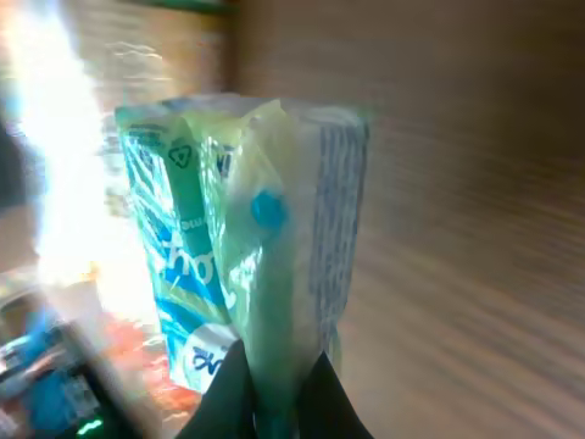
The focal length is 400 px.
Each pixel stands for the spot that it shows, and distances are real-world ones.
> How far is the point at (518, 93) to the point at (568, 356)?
67 mm
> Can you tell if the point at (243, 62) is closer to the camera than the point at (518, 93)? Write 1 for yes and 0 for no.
0
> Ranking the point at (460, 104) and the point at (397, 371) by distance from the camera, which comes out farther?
The point at (397, 371)
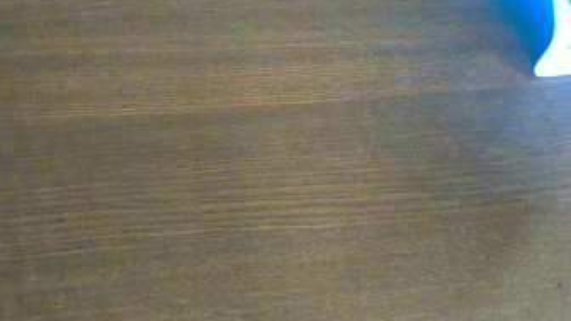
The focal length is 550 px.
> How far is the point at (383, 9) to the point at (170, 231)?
259 mm
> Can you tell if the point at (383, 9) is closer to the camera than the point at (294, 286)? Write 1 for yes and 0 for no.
0
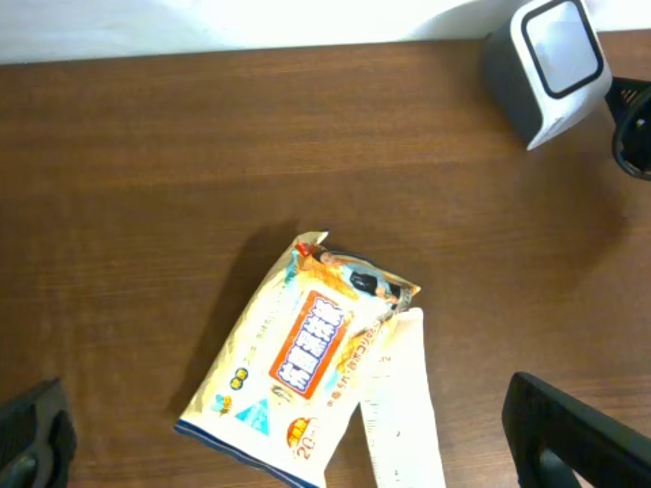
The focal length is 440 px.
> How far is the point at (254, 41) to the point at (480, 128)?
261 mm
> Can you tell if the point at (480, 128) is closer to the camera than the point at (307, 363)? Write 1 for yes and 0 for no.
0
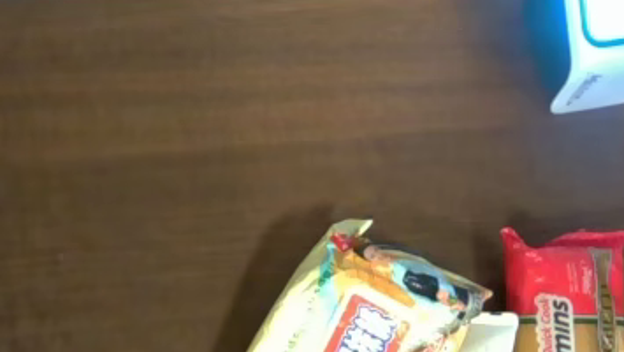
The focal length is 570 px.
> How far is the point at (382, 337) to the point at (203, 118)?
220 mm
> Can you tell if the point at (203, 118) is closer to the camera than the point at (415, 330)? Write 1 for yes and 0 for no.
0
